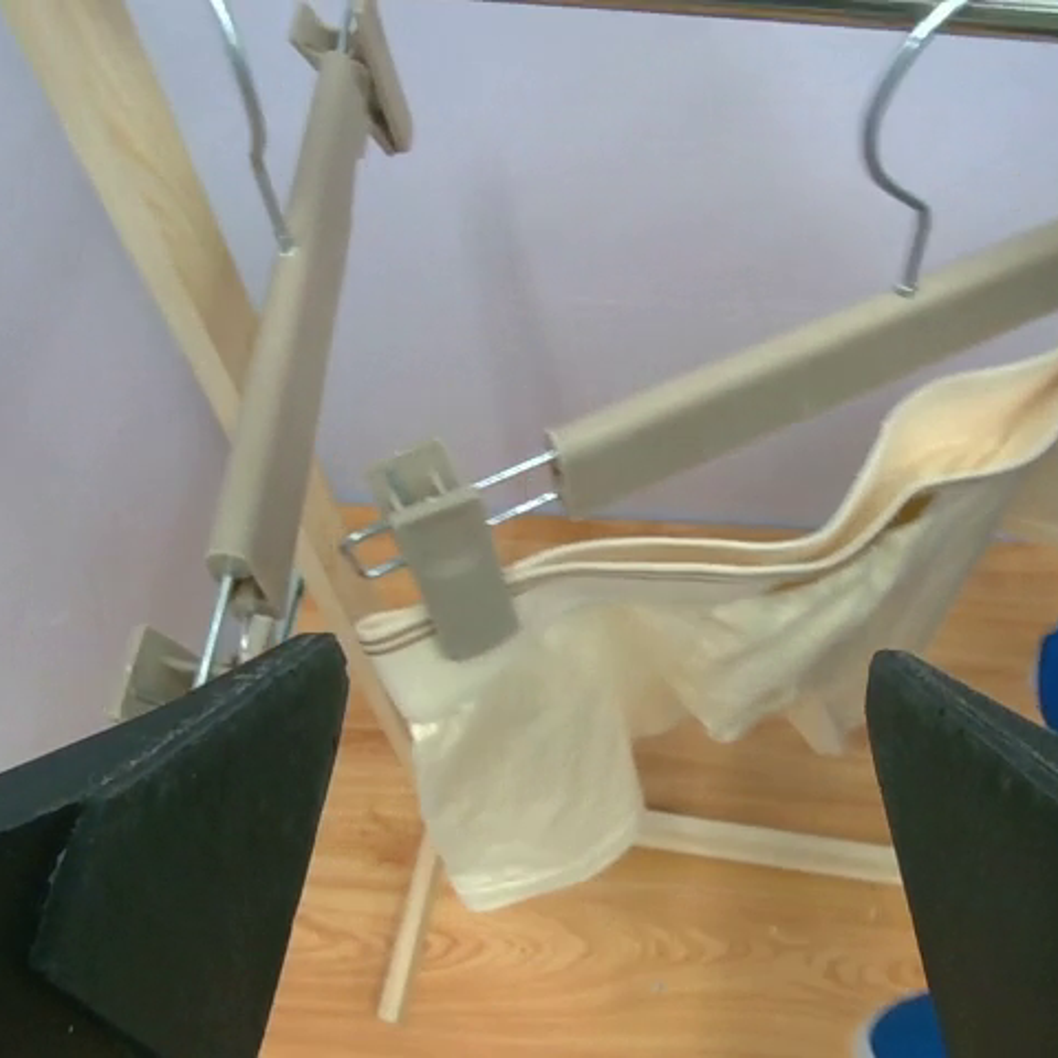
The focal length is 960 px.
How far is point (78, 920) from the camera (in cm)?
7.9
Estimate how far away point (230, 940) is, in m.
0.110
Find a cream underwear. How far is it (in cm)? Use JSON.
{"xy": [571, 728], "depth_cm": 32.1}
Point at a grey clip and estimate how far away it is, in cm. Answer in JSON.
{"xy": [459, 569], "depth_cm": 23.9}
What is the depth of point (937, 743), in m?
0.116
